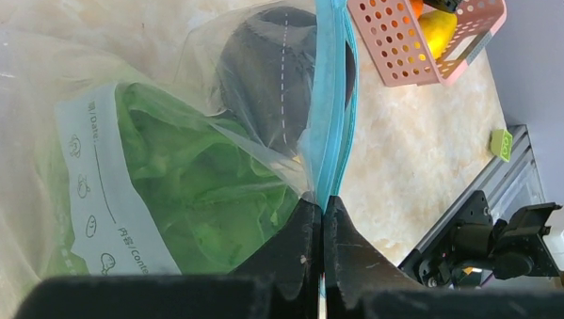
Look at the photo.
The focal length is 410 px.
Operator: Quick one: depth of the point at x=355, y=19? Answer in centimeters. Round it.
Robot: 46
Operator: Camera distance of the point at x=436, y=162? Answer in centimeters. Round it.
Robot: 56
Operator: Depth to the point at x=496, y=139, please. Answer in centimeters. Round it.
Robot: 65
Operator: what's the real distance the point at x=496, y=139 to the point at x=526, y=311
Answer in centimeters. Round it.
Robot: 71
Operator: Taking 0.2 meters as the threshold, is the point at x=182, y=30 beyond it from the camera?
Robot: yes
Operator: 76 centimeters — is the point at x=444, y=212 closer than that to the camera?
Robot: yes
